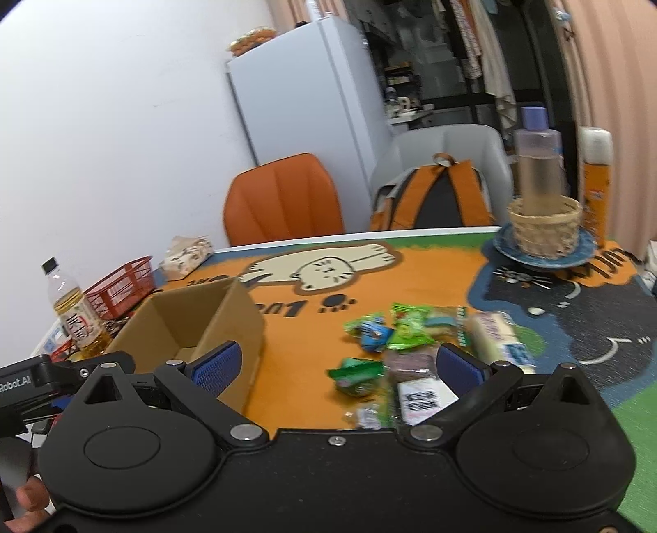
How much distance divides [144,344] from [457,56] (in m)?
2.835

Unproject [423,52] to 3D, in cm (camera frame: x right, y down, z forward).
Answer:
(94.8, -238.6, 263.0)

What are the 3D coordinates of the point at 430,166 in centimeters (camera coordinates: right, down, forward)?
(27.6, -31.0, 84.6)

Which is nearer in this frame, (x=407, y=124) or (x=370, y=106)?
(x=370, y=106)

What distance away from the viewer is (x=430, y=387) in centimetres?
23.5

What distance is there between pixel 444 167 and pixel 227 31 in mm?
1260

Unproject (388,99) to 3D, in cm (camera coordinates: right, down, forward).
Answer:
(39.3, -130.6, 205.9)

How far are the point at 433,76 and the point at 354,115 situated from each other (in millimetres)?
2332

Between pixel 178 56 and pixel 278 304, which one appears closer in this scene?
pixel 278 304

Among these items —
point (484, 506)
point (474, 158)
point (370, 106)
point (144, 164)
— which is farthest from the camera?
point (370, 106)

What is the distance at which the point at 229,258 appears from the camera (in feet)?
2.444

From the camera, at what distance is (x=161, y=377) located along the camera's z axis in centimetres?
7.4

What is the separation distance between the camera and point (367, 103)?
1.136 meters

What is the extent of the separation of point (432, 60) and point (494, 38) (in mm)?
1091

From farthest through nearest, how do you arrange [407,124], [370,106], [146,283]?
[407,124]
[370,106]
[146,283]

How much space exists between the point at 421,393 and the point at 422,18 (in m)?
2.873

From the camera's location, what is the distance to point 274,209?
1226 millimetres

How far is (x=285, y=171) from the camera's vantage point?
1.203 metres

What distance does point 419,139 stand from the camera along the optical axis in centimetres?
91.9

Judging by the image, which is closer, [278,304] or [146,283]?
[278,304]

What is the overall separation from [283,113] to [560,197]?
1.132 m

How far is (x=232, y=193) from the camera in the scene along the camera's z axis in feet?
3.929

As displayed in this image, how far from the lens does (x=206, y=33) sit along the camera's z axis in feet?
3.262
